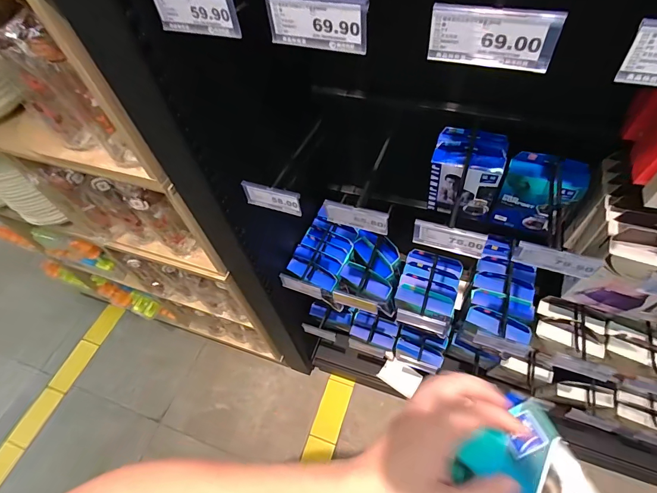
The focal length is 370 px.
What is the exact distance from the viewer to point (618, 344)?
73.2cm

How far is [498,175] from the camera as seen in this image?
668mm

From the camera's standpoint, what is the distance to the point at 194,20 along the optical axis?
1.279 feet

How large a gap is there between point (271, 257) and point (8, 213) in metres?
0.746

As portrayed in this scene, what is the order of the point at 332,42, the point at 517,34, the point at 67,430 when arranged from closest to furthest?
the point at 517,34 < the point at 332,42 < the point at 67,430

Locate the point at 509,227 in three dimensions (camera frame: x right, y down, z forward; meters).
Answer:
(0.391, -0.042, 0.792)

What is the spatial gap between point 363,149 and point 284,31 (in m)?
0.582

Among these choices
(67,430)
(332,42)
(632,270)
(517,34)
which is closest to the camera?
(517,34)

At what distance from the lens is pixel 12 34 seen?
451mm

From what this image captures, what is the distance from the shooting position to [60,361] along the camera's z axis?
1.424 meters

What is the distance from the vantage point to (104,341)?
1.449 meters

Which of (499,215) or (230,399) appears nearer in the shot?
(499,215)

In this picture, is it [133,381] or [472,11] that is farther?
[133,381]

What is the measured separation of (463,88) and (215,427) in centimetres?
129.0

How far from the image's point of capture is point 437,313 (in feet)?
2.687

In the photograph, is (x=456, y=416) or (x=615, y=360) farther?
(x=615, y=360)

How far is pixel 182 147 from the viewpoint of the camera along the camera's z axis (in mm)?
533

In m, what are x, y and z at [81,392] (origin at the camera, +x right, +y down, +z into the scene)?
(-0.841, 0.497, 1.332)

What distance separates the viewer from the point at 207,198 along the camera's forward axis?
2.068 feet

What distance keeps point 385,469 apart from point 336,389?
1094mm

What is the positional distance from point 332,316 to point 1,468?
119.5cm

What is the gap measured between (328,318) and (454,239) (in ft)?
2.059

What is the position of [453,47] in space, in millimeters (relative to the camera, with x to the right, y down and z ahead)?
(111, -176, 320)
